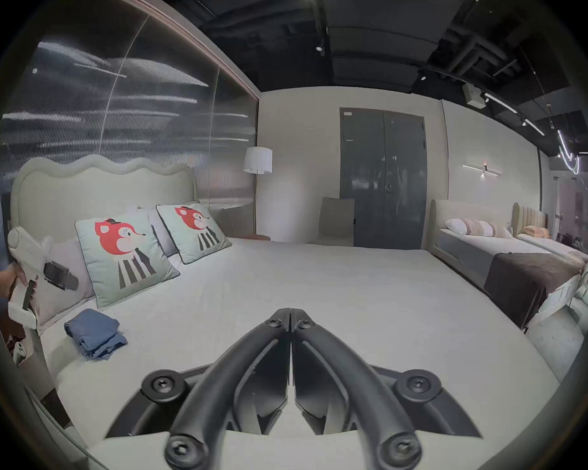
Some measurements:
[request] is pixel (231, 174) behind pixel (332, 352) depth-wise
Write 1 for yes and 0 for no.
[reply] 1
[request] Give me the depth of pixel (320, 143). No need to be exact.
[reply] 2.6m.
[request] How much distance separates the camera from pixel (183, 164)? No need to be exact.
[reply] 1.3m.
